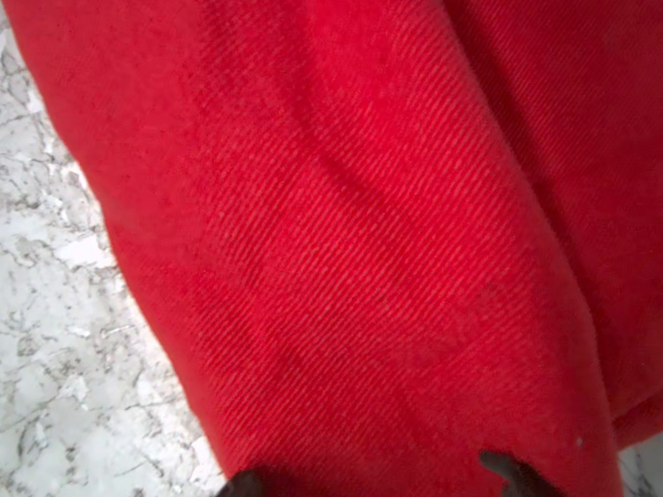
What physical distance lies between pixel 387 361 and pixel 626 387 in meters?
0.074

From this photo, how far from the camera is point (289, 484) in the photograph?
0.095 m

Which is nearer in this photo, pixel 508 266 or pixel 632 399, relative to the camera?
pixel 508 266

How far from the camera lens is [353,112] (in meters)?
0.090

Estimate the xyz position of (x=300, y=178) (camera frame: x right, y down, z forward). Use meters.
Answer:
(-0.006, -0.014, 0.091)

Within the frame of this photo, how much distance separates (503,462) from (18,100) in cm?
16.7

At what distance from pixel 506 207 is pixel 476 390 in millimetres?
37

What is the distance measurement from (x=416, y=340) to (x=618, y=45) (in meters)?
0.092

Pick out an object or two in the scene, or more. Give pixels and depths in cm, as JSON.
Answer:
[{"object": "pants", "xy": [381, 187], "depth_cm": 8.8}]

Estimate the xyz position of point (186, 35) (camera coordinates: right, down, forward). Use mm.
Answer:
(-31, -43, 97)

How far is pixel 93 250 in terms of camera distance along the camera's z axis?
0.458ft

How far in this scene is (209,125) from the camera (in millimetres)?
95

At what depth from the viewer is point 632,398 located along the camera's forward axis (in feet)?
0.359

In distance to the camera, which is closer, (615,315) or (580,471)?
(580,471)

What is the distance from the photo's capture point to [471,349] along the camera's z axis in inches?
3.36

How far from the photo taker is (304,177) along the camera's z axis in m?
0.091

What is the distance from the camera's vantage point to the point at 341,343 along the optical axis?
0.091 m
